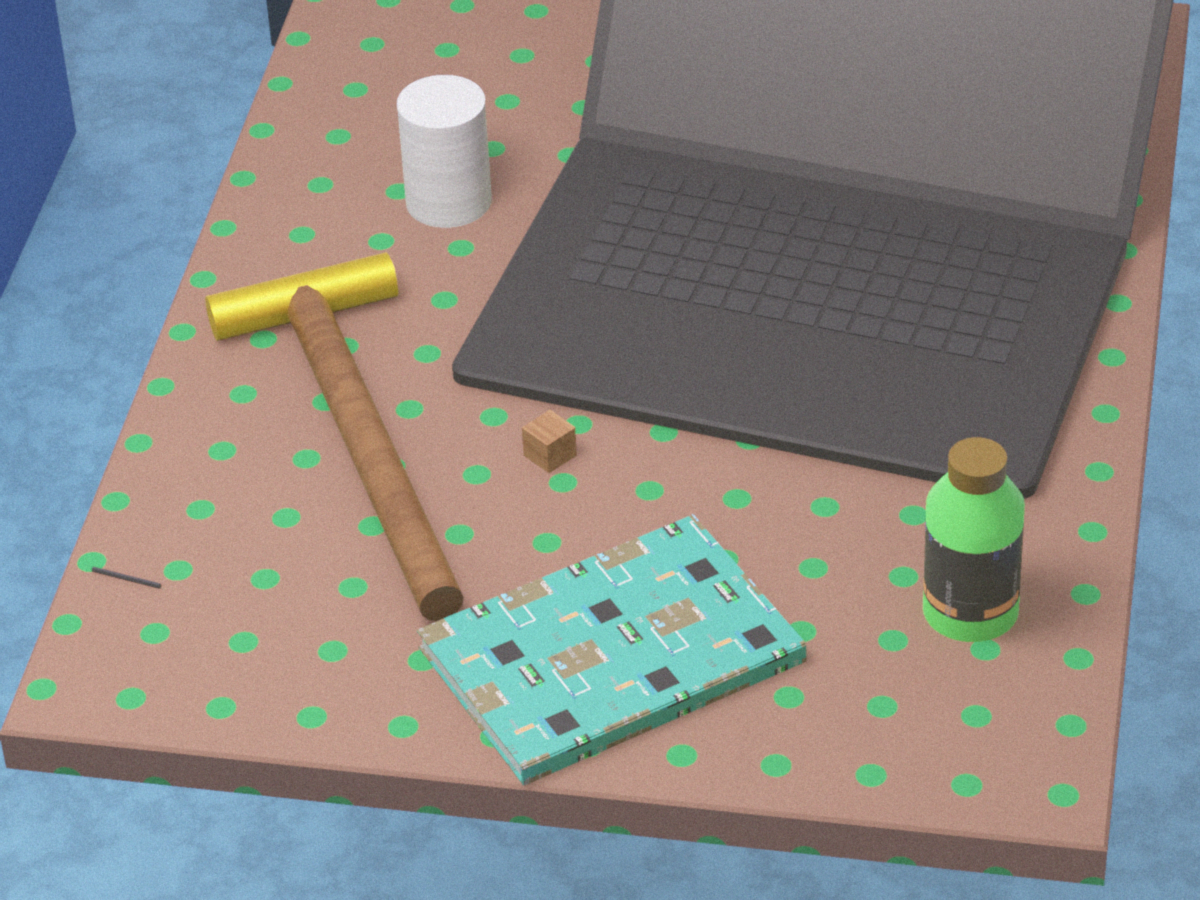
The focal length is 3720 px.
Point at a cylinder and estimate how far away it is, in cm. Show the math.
Location: (444, 151)
Edge pixels: (438, 75), (452, 226)
Size in pixels = sqrt((452 - 438)^2 + (226 - 75)^2) = 152 px
True size ≈ 9.1 cm
Distance = focal length * true size / size in pixels = 3720 * 9.1 / 152 = 222.7 cm
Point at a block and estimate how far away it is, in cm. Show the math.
Location: (549, 441)
Edge pixels: (525, 456), (573, 426)
Size in pixels = sqrt((573 - 525)^2 + (456 - 426)^2) = 57 px
True size ≈ 3.2 cm
Distance = focal length * true size / size in pixels = 3720 * 3.2 / 57 = 208.8 cm
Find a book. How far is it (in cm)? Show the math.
Location: (610, 648)
Edge pixels: (466, 709), (753, 583)
Size in pixels = sqrt((753 - 466)^2 + (709 - 583)^2) = 313 px
True size ≈ 17.2 cm
Distance = focal length * true size / size in pixels = 3720 * 17.2 / 313 = 204.4 cm
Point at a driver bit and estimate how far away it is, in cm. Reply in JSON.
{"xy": [126, 577], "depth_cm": 202.9}
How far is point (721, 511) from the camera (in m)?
2.056
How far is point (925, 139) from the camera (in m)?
2.230
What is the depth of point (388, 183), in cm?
228.4
